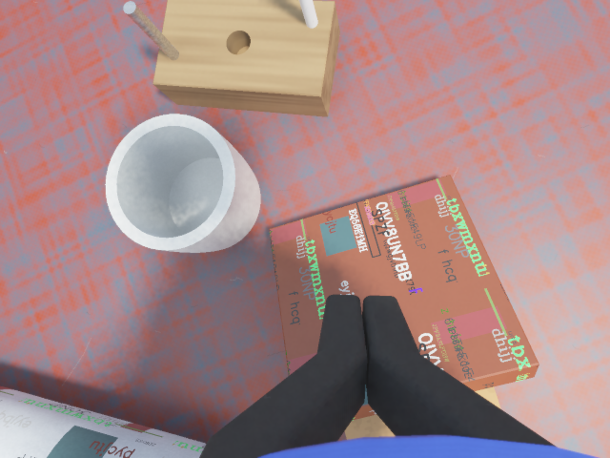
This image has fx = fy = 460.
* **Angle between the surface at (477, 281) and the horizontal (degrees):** 28
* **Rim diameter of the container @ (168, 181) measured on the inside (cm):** 4
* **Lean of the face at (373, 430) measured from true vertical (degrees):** 90
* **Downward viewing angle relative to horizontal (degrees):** 79
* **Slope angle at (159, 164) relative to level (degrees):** 87
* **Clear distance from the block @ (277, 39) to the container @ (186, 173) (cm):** 2
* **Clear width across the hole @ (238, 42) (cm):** 1
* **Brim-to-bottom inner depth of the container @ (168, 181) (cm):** 4
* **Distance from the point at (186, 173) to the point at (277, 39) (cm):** 7
